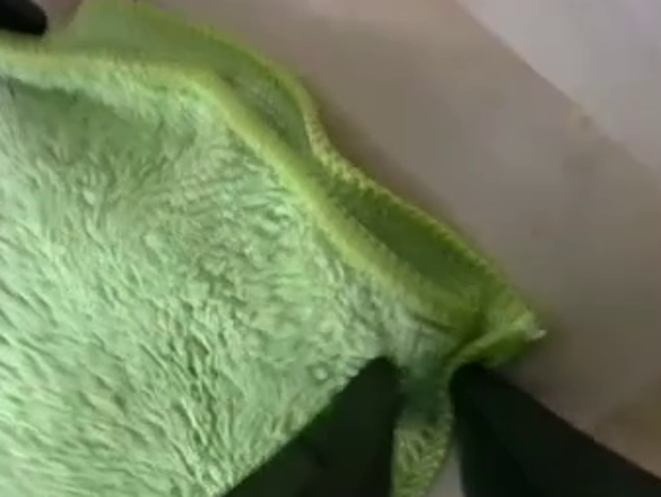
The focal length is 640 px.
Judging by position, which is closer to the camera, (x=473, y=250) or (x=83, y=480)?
(x=473, y=250)

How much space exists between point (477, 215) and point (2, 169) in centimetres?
10.1

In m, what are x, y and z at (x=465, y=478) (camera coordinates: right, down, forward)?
(0.021, 0.035, 0.095)

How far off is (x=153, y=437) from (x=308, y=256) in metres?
0.05

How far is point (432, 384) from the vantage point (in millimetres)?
101

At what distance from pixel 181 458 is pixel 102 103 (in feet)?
0.23

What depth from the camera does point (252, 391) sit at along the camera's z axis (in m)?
0.12

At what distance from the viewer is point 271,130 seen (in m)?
0.11

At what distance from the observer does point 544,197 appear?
9.6cm

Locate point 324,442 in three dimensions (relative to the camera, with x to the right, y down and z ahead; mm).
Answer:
(-1, 23, 73)

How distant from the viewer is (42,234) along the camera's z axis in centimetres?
13.6

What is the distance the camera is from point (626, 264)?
9.0 centimetres

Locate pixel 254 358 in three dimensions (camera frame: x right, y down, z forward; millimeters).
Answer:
(-14, 20, 118)

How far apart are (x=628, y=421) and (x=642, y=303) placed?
0.02 metres

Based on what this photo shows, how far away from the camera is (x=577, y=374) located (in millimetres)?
94

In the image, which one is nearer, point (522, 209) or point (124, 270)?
point (522, 209)

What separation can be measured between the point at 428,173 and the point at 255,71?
0.04 metres

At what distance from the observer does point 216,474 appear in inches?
4.80

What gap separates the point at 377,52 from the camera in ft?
0.35

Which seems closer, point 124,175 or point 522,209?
point 522,209

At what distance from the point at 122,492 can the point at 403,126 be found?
0.09 m
